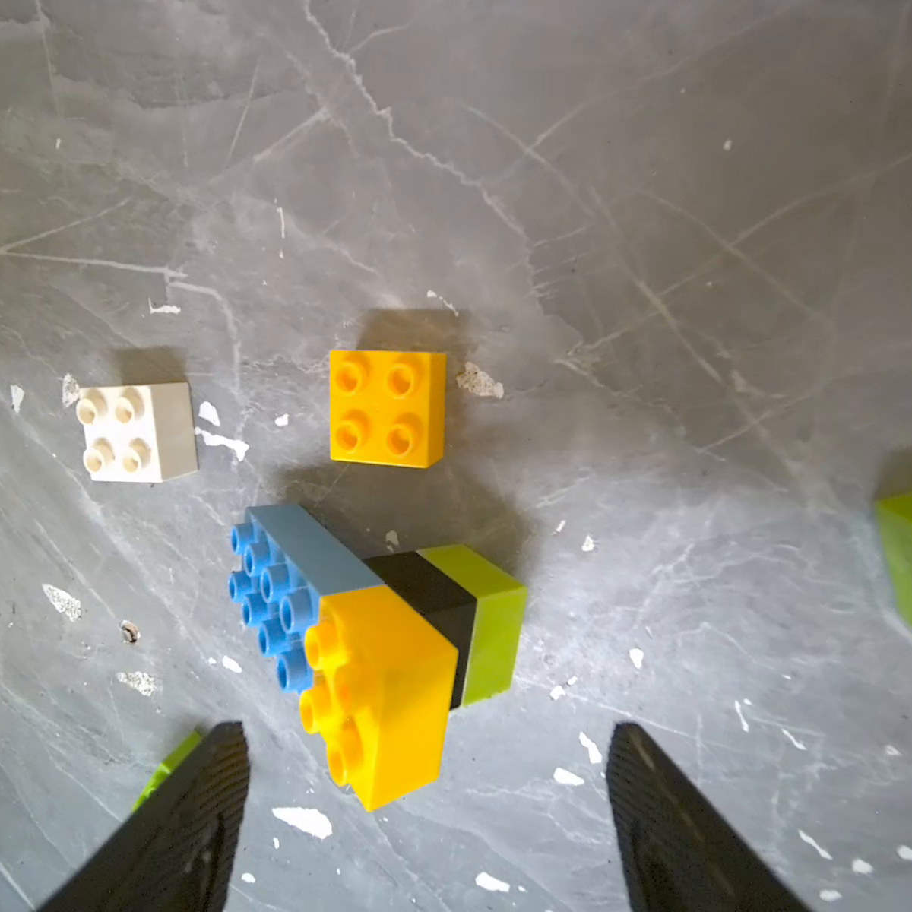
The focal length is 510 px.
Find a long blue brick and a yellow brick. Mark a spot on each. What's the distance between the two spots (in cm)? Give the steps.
Long blue brick: at (296, 568), depth ≈ 13.8 cm
Yellow brick: at (378, 701), depth ≈ 10.9 cm
Difference in the image plane ≈ 3.2 cm
Depth difference = 13.8 - 10.9 = 2.9 cm
Distance = √(difference in the image plane² + depth difference²) = √(3.2² + 2.9²) = 4.3 cm
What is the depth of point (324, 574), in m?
0.137
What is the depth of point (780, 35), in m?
0.129
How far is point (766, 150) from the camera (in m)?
0.133
